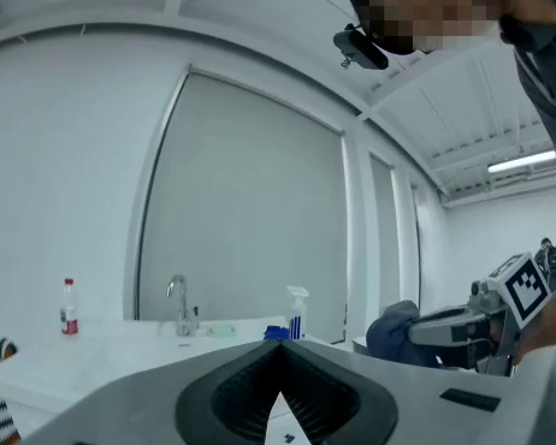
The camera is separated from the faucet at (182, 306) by 25 in.
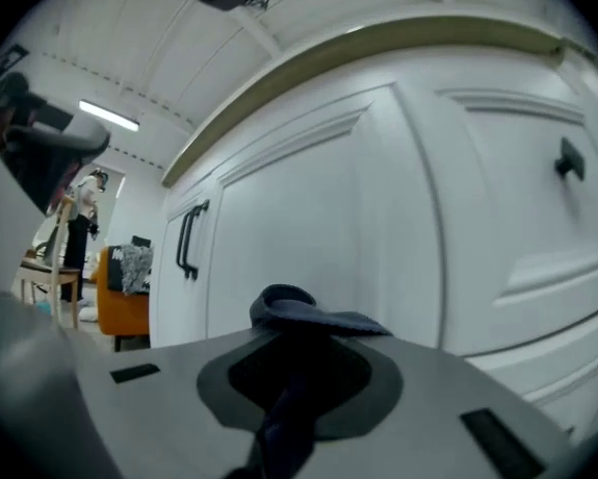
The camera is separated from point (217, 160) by 10 in.
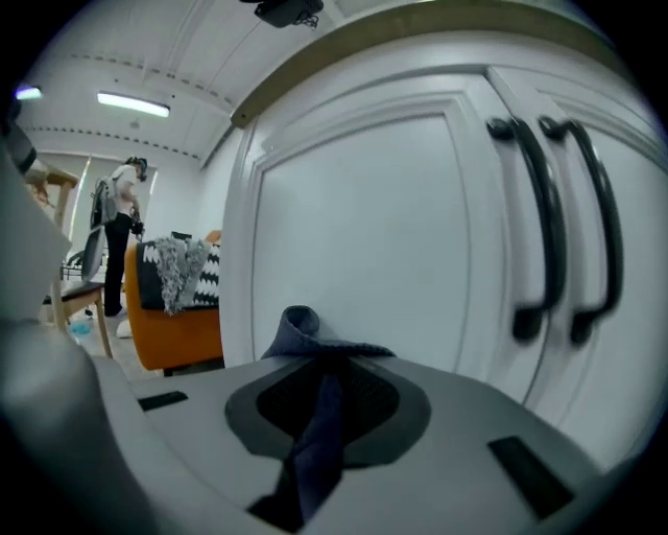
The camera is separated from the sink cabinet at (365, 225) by 4 in.
